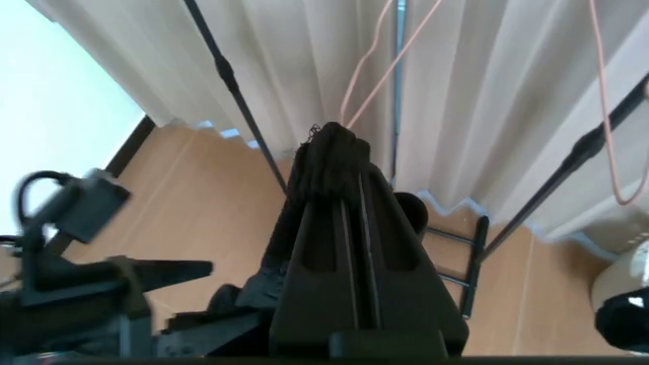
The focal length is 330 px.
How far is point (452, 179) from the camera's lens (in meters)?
1.124

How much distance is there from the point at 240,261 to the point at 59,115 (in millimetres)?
968

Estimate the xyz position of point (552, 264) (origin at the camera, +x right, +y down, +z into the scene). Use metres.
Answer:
(0.851, 0.303, 1.209)

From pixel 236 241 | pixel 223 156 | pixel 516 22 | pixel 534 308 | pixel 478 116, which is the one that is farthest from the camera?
pixel 223 156

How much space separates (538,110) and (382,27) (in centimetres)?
42.8

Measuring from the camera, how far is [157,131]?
1867mm

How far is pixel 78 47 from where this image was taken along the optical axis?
4.412 ft

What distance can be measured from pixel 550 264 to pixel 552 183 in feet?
2.456

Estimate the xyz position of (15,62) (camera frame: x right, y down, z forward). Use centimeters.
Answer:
(-110.4, -43.2, 117.4)

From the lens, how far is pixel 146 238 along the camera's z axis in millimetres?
1546

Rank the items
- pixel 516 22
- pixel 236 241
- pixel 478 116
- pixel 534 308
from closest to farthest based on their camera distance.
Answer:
pixel 516 22 < pixel 478 116 < pixel 534 308 < pixel 236 241

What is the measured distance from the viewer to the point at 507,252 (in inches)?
49.41

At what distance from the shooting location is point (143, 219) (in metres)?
1.598

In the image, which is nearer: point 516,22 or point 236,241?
point 516,22

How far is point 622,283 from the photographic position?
0.927 m

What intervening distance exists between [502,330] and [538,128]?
731 millimetres

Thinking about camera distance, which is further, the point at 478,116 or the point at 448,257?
the point at 448,257

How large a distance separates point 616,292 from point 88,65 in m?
2.084

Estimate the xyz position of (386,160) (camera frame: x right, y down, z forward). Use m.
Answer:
(0.229, -0.076, 1.169)

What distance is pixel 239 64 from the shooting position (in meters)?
1.107

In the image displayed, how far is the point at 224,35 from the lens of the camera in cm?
100.6

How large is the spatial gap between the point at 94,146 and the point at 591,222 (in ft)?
6.776
